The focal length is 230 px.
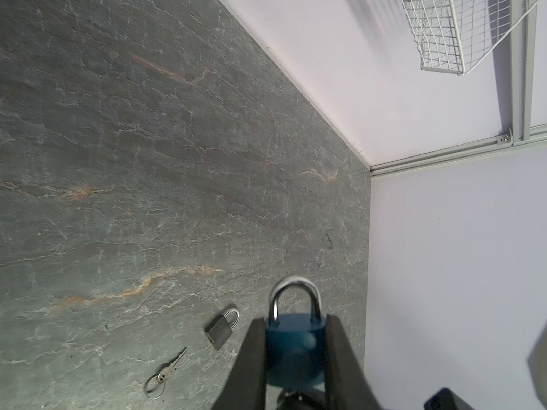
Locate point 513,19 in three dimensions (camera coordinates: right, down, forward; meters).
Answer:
(0.381, -0.275, 0.332)

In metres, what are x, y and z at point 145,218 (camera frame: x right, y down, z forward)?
(-0.152, 0.015, 0.288)

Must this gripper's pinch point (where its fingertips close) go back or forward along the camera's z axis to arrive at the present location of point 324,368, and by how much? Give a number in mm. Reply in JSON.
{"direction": "back", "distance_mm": 18}

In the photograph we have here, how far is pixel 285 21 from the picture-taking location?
1.456ft

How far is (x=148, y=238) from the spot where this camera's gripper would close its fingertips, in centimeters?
24.9

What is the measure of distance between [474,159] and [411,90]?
0.992ft

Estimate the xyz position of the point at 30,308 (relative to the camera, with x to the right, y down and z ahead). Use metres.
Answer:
(-0.212, 0.084, 0.221)

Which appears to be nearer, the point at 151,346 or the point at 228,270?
the point at 151,346

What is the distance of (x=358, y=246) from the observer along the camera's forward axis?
0.662 metres

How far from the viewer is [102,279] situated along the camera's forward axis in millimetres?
256

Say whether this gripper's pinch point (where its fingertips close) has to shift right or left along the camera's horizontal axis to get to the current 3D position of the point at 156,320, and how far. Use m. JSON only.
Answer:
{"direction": "left", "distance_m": 0.143}

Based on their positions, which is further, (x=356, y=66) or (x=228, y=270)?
(x=356, y=66)

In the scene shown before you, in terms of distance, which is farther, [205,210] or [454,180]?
[454,180]

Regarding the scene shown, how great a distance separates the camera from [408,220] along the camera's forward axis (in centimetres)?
68.8

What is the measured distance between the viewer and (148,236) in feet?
0.948

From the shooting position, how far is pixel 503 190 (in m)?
0.558

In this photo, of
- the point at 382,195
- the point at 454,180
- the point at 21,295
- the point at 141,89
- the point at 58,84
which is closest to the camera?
the point at 21,295

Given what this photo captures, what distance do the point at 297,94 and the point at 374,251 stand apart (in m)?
0.503

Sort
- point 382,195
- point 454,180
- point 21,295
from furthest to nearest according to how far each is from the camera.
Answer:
1. point 382,195
2. point 454,180
3. point 21,295

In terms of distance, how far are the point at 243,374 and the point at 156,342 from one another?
27.3cm

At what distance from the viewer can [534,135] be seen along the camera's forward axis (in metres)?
0.531

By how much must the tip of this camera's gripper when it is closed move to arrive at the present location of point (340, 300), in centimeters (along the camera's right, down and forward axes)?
(16.1, 17.1, 46.7)

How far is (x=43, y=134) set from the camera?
23.7cm

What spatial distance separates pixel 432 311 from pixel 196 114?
700 millimetres

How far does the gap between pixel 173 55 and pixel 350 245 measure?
0.553 metres

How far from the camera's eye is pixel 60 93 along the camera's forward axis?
24.8cm

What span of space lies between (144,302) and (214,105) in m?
0.276
